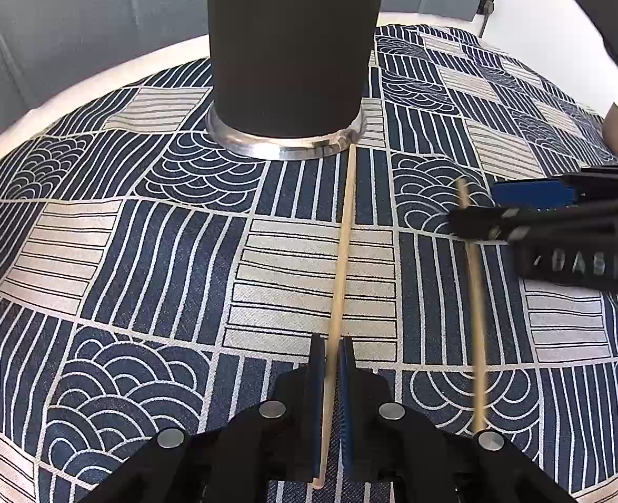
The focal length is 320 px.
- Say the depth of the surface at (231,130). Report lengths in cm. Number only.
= 19.7
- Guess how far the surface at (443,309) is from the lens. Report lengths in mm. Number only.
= 142
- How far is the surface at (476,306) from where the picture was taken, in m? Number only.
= 0.144
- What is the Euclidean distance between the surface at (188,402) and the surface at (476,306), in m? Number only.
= 0.138
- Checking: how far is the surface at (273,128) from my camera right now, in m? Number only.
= 0.187
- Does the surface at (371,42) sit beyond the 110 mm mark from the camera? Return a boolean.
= True
